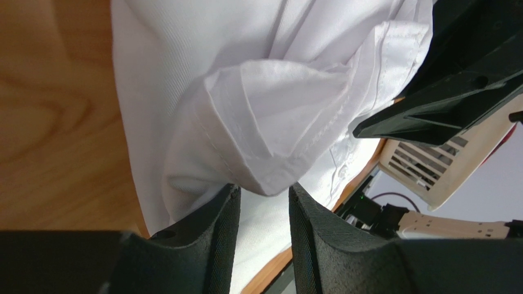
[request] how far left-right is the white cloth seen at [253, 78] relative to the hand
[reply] 0.4 cm to the left
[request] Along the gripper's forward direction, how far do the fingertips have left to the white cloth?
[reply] 0.9 cm
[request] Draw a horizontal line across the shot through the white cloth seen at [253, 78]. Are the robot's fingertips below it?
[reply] yes
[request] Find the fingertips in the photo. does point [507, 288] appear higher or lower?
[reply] lower
